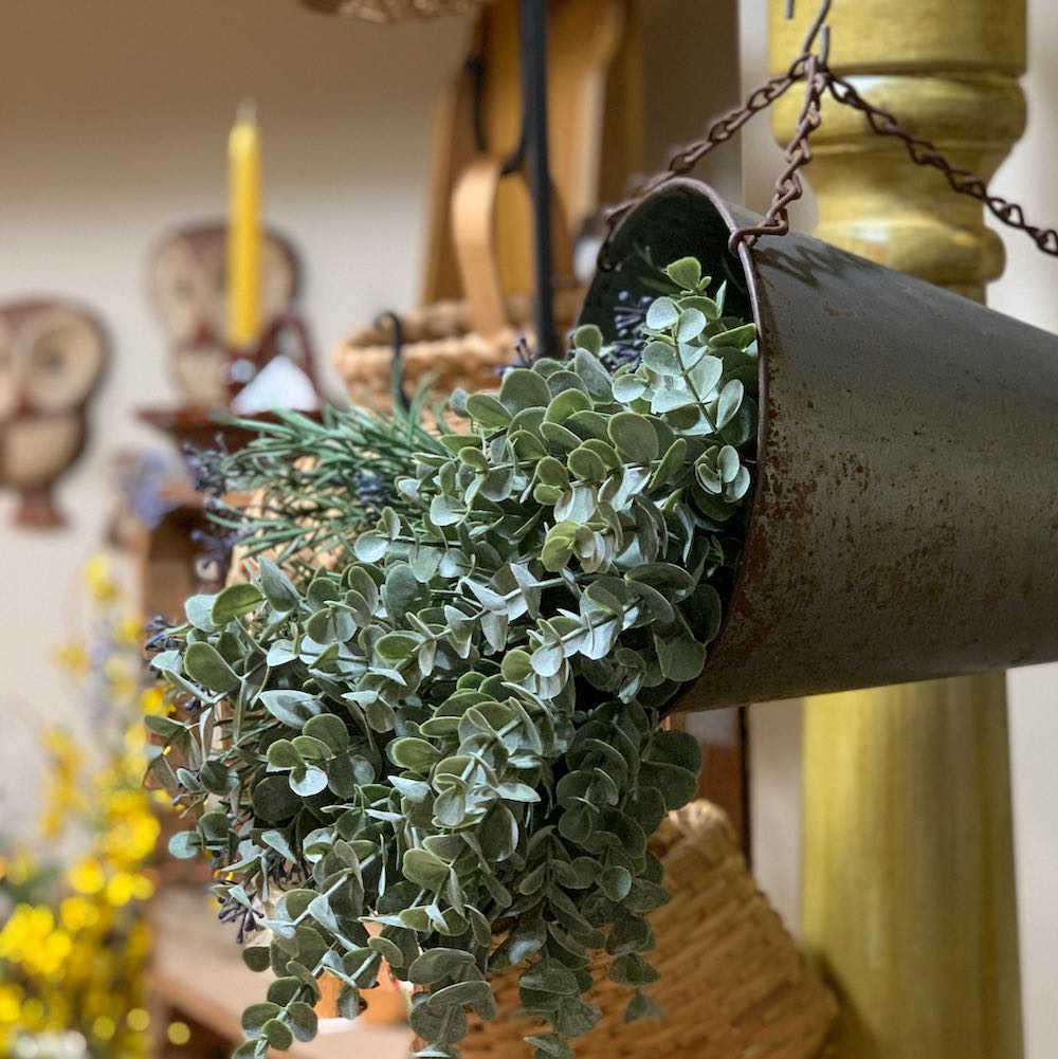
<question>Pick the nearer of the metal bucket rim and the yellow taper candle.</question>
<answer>metal bucket rim</answer>
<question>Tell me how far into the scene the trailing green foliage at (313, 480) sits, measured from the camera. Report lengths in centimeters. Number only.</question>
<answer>87.3</answer>
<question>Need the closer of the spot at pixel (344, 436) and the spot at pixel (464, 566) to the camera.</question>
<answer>spot at pixel (464, 566)</answer>
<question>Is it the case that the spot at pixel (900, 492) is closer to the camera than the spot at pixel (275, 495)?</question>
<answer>yes</answer>
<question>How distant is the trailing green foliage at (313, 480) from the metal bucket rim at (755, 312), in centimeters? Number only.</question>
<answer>22.5</answer>
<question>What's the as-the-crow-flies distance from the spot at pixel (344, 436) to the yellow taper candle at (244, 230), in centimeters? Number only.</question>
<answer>62.5</answer>
